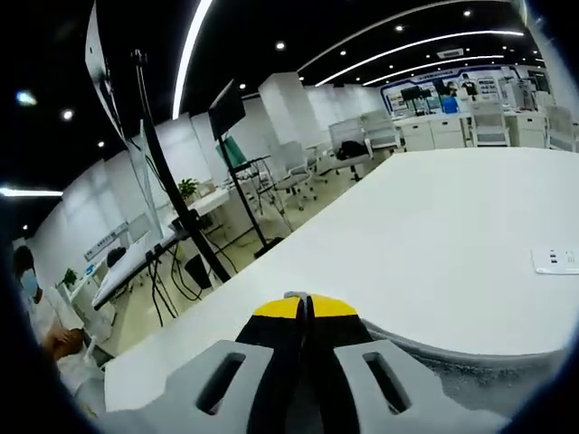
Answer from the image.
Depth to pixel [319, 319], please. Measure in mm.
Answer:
about 75 millimeters
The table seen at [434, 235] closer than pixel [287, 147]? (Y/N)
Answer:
Y
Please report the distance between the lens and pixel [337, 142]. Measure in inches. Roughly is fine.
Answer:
about 97 inches
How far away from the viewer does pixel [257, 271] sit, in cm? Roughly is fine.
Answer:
about 33 centimeters
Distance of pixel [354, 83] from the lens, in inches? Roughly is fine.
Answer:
about 211 inches
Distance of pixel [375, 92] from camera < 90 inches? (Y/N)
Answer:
N
